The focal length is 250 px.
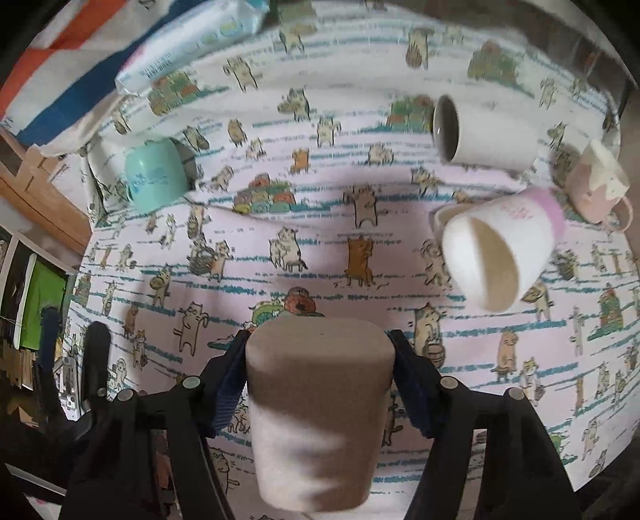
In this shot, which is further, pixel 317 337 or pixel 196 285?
pixel 196 285

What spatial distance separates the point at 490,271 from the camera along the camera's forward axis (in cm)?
16.8

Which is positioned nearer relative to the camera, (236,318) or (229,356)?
(229,356)

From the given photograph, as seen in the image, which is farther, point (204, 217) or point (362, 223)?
point (204, 217)

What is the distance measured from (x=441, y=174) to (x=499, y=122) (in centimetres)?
9.4

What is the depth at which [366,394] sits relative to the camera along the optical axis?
0.281 feet

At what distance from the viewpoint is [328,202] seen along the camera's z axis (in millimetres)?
240

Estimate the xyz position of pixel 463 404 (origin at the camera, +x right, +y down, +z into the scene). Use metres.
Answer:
(0.046, 0.043, 0.061)

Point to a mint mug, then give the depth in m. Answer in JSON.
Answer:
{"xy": [154, 176], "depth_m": 0.252}

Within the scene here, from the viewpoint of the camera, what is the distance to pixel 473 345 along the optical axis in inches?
6.41

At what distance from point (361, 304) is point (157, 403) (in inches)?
6.38

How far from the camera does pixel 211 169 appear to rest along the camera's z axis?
0.300 m

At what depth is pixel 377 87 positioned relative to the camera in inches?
8.80

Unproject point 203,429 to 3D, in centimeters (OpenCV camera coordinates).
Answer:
(-3.7, 5.0, 5.9)

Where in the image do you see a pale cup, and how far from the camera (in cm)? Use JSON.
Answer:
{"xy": [316, 416], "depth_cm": 8.4}

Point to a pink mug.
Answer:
(600, 180)

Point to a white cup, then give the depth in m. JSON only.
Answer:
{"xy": [480, 136], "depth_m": 0.176}

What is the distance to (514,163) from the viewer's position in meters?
0.194

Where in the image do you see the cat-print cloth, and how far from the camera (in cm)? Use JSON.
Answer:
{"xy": [320, 248], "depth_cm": 21.7}

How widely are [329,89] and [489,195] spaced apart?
217mm

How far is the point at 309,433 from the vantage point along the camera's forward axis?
8.3 centimetres

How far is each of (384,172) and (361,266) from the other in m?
0.116

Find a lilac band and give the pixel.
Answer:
(548,212)
